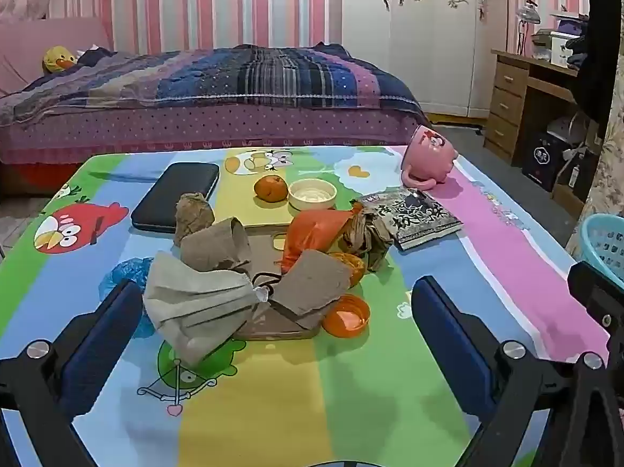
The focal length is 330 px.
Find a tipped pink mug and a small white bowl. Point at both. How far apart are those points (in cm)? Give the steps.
Tipped pink mug: pixel (426, 162), depth: about 44.7 cm
Small white bowl: pixel (312, 194), depth: about 42.7 cm
Gap in the image plane: about 17.9 cm
Depth gap = 44.7 - 42.7 = 2.0 cm
Total distance = sqrt(gap in the image plane^2 + depth gap^2) = sqrt(17.9^2 + 2.0^2) = 18.0 cm
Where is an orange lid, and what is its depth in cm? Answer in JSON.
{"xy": [346, 317], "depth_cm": 25.1}
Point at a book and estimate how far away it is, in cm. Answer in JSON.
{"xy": [413, 215], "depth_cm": 36.0}
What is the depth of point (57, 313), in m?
0.24
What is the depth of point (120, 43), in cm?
283.4
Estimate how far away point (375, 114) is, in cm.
116.2
